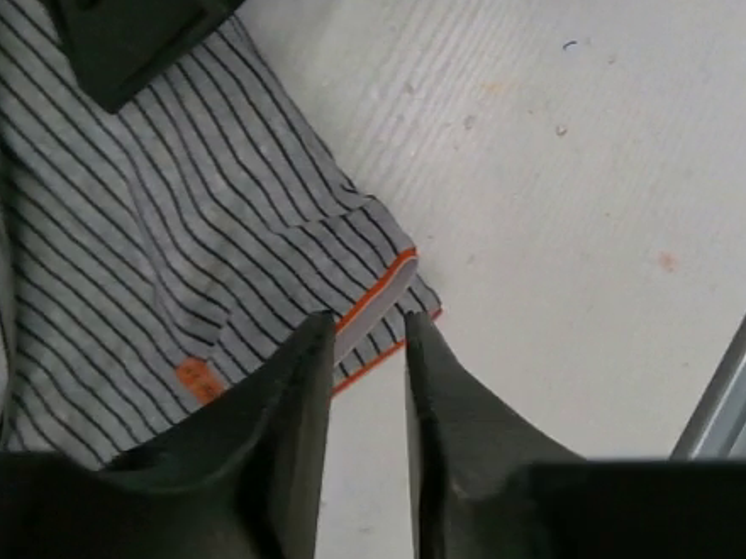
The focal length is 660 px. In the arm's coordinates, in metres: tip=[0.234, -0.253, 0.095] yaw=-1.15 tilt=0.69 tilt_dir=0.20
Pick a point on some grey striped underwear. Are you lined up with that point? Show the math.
Grey striped underwear: pixel (160, 224)
Spot straight below the gripper: (340, 248)
Gap right in the image: about -0.057 m
Gap up in the image: about 0.009 m
Image right, in the arm's axes = (cos(yaw), sin(yaw)) = (cos(-1.15), sin(-1.15)) = (0.408, -0.913)
Image up, in the arm's axes = (-sin(yaw), cos(yaw)) = (0.913, 0.408)
Move = gap right * image right + gap up * image up = -0.057 * (0.408, -0.913) + 0.009 * (0.913, 0.408) = (-0.015, 0.056) m
Target = tip + move = (0.234, -0.253) + (-0.015, 0.056) = (0.219, -0.197) m
Distance to move = sqrt((-0.015)^2 + 0.056^2) = 0.058 m
Lined up (within 0.02 m)? 0.058 >= 0.02, so no
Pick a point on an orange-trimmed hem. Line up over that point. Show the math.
Orange-trimmed hem: pixel (394, 283)
Spot straight below the gripper: (340, 248)
Gap right in the image: about 0.019 m
Gap up in the image: about -0.014 m
Image right, in the arm's axes = (cos(yaw), sin(yaw)) = (cos(-1.15), sin(-1.15)) = (0.408, -0.913)
Image up, in the arm's axes = (-sin(yaw), cos(yaw)) = (0.913, 0.408)
Move = gap right * image right + gap up * image up = 0.019 * (0.408, -0.913) + (-0.014) * (0.913, 0.408) = (-0.005, -0.023) m
Target = tip + move = (0.234, -0.253) + (-0.005, -0.023) = (0.229, -0.276) m
Distance to move = sqrt((-0.005)^2 + (-0.023)^2) = 0.024 m
Lined up before moving (within 0.02 m)? 0.024 >= 0.02, so no
